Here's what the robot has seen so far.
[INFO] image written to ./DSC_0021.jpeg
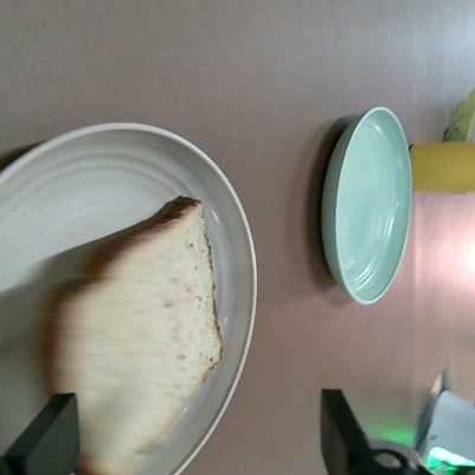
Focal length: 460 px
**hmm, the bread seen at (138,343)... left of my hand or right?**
left

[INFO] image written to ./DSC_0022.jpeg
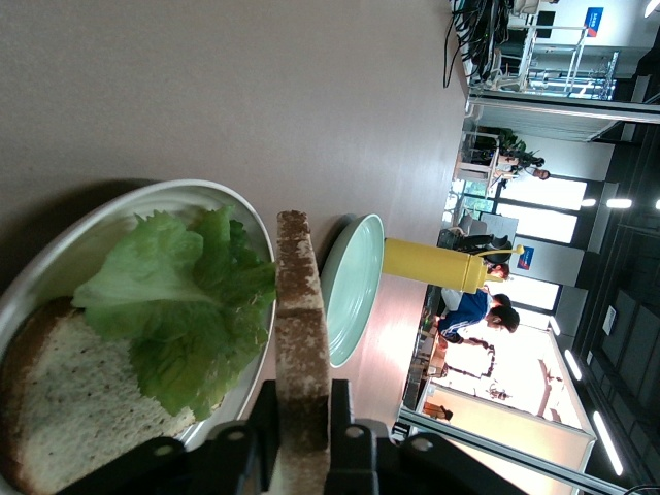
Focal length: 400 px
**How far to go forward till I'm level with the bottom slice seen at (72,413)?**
0.009 meters

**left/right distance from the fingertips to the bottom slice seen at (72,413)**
0.105 meters to the left

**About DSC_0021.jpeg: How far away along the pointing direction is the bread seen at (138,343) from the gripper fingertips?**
0.023 meters

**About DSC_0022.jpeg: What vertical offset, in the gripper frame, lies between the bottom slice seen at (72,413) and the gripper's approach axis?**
0.010 meters down

